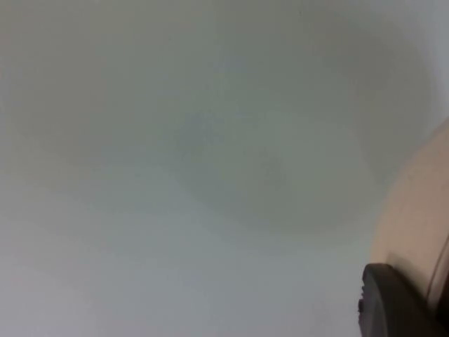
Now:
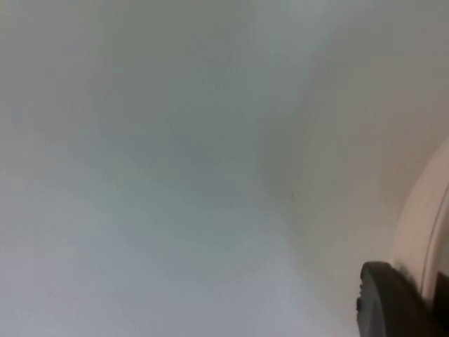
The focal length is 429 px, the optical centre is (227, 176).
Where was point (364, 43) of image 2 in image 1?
out of view
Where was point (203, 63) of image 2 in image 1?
out of view
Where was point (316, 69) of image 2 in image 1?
out of view
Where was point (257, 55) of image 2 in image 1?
out of view
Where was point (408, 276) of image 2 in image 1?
on the gripper
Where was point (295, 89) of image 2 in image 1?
out of view
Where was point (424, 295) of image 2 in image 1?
on the gripper
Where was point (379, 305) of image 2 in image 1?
on the gripper
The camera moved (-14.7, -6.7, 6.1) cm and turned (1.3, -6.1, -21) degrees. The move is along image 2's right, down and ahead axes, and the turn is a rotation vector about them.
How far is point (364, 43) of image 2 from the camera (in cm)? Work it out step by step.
Match in image 1: out of view, so can't triangulate
Depth ~ 14.7 cm
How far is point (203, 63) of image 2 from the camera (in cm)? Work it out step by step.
Match in image 1: out of view, so can't triangulate
Depth ~ 14.8 cm
